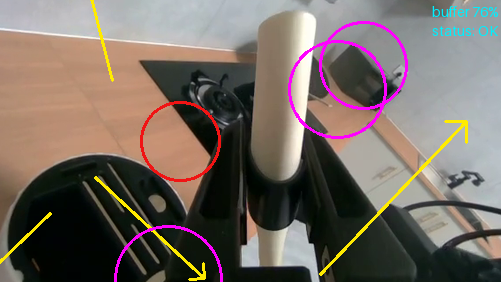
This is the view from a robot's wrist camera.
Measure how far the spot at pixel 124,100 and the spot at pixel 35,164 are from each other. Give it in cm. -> About 22.7 cm.
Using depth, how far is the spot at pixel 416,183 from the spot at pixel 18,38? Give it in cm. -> About 167.4 cm.
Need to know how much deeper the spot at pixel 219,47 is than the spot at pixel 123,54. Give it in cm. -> About 31.4 cm.
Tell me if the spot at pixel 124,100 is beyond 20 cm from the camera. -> Yes.
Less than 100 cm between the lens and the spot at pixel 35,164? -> Yes.
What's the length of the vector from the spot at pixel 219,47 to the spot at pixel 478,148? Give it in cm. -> About 154.9 cm.
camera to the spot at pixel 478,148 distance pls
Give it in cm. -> About 158.5 cm.
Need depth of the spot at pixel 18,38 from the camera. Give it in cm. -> About 51.3 cm.
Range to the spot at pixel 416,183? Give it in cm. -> About 150.1 cm.
